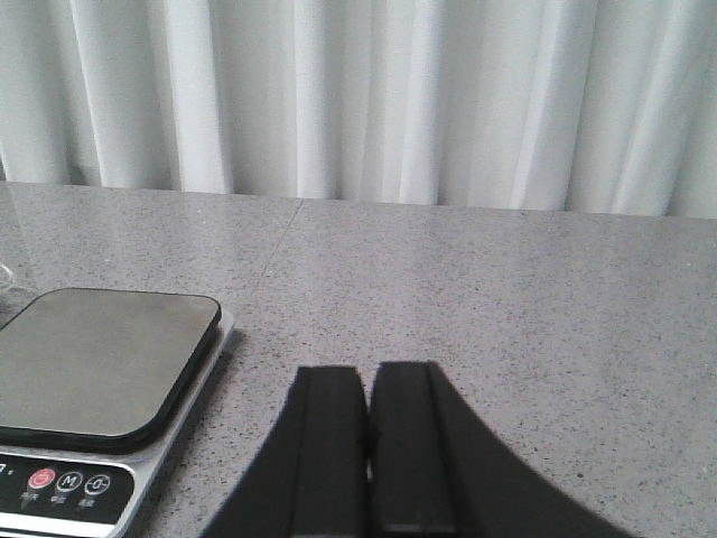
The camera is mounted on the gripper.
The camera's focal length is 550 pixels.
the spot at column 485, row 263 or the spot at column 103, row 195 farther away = spot at column 103, row 195
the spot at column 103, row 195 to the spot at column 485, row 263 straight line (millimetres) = 469
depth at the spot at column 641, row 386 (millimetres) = 385
